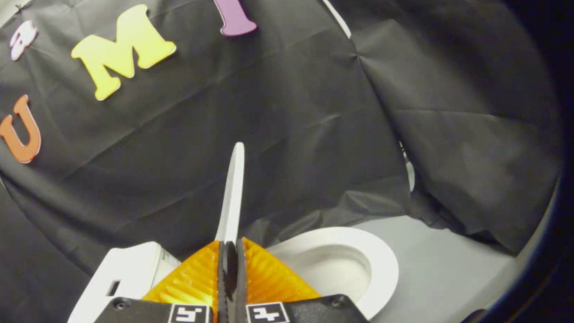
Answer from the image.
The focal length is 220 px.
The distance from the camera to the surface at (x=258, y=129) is 93 cm.
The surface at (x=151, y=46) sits 63 cm from the camera.
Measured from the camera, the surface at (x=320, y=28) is 78 cm away.
